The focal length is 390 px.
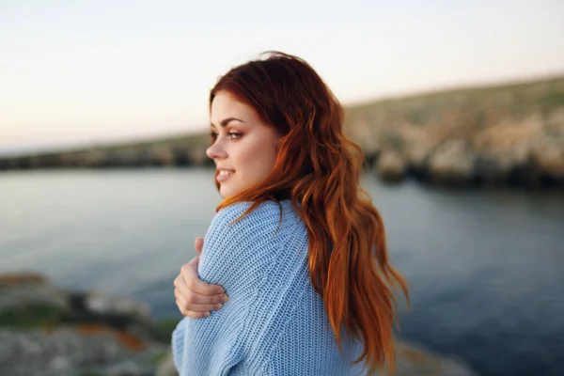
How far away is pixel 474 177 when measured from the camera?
64.2 ft

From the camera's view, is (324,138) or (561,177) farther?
(561,177)

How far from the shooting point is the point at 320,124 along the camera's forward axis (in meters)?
1.48

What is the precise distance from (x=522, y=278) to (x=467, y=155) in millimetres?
12673

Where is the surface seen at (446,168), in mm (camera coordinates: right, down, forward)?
(8746, -1022, 20625)

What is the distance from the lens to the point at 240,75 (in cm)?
142

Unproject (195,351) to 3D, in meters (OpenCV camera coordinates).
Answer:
(-0.29, 0.56, 1.33)

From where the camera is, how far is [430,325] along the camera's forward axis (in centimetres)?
729

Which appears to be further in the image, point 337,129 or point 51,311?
point 51,311

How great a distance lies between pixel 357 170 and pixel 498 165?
2046 centimetres

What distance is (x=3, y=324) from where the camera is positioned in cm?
641

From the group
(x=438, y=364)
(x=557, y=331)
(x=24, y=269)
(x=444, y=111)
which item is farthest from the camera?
(x=444, y=111)

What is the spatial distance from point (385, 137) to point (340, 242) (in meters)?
27.0

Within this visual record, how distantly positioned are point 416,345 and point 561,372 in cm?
206

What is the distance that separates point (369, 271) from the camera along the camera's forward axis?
60.9 inches

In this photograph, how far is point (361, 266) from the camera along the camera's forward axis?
1.49 meters

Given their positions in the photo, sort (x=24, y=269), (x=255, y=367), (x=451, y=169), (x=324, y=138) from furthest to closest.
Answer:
(x=451, y=169), (x=24, y=269), (x=324, y=138), (x=255, y=367)

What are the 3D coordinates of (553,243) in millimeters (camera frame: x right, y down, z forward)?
(7499, 1547, 10758)

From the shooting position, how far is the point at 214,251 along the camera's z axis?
1.23 meters

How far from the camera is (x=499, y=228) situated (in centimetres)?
1240

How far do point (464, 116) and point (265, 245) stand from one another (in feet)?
94.2

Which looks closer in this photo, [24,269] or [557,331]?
[557,331]

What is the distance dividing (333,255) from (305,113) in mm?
532
